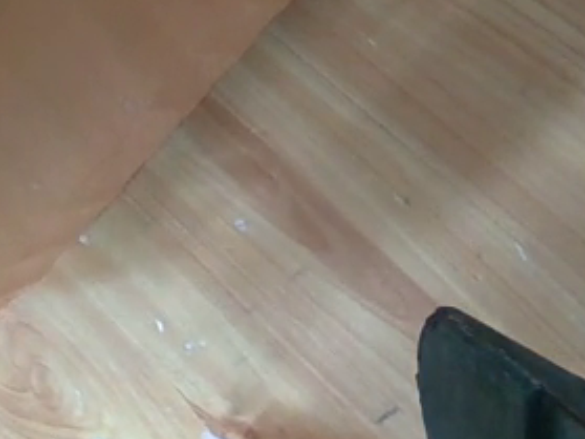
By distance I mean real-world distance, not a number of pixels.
| pixel (279, 196) to pixel (363, 24) straight line | 51 millimeters. |
| pixel (424, 213)–pixel (571, 28) distance | 56 millimeters. |
| straight-line distance pixel (66, 223) to pixel (512, 131) | 113 millimeters. |
| depth at pixel (497, 284) | 234 millimeters. |
